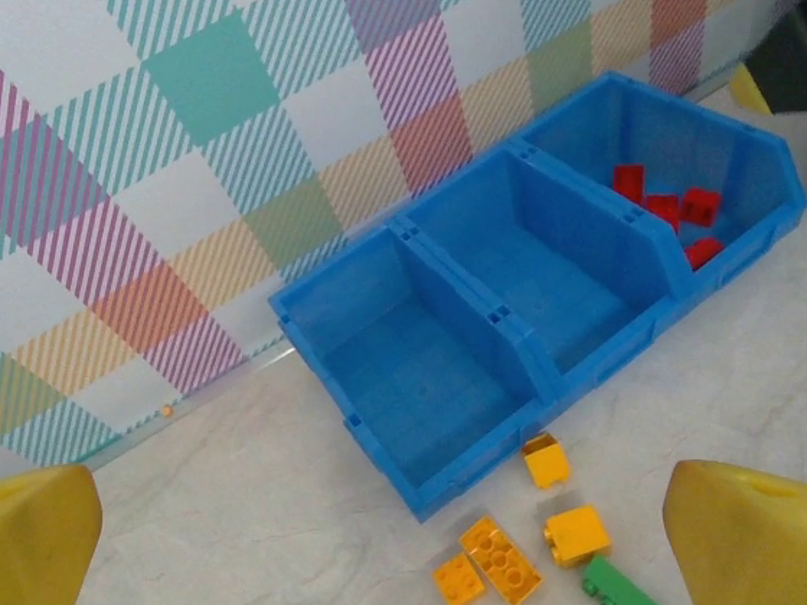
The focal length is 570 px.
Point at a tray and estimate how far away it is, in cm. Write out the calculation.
Location: (355, 365)
Opposite edges: (476, 161), (622, 364)
Size in pixels = sqrt((622 - 476)**2 + (364 - 161)**2) = 250 px
Actual size ~ 24.6 cm
Depth = focal length * actual size / size in pixels = 570 * 24.6 / 250 = 56.1 cm
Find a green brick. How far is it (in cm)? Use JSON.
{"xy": [621, 595], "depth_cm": 39.4}
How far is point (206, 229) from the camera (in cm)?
56.4
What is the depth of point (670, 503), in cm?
9.3
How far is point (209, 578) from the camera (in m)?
0.519
